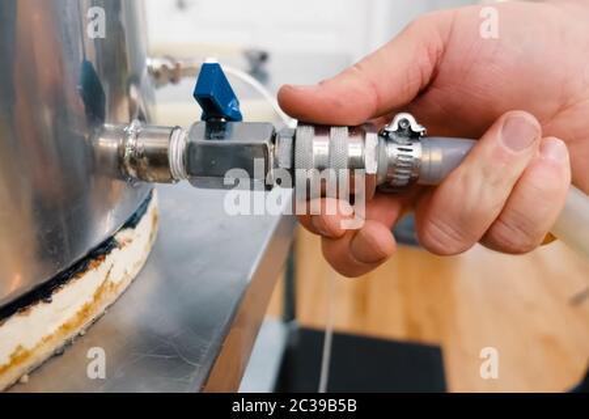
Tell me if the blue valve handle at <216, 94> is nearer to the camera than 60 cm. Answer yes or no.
Yes.
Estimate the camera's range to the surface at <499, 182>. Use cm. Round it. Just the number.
33
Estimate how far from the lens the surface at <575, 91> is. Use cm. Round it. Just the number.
40
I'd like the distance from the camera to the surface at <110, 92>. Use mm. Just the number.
300
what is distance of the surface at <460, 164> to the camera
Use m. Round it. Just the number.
0.33
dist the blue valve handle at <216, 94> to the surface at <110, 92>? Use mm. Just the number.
44
